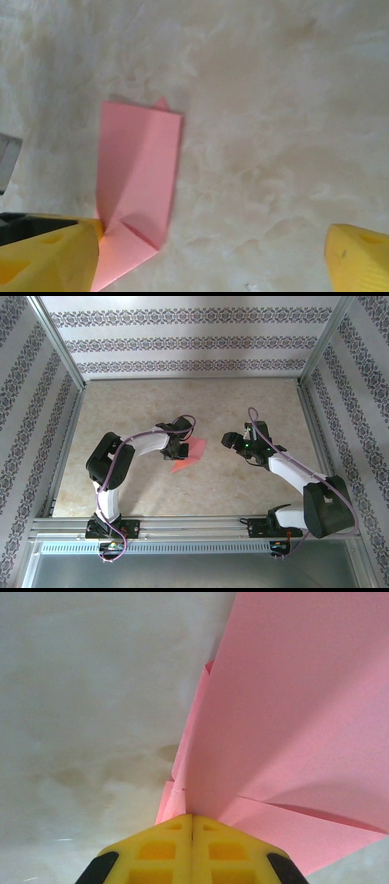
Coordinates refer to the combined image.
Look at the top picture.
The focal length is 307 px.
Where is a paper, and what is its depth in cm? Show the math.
Pixel: (135, 168)
Edge pixels: (133, 269), (142, 105)
Apparent size = sqrt((142 - 133)^2 + (269 - 105)^2) = 164 px
True size: about 13.6 cm
Depth = focal length * true size / apparent size = 307 * 13.6 / 164 = 25.5 cm
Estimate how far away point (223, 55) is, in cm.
20.1
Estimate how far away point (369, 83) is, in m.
0.145
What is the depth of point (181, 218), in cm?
22.0
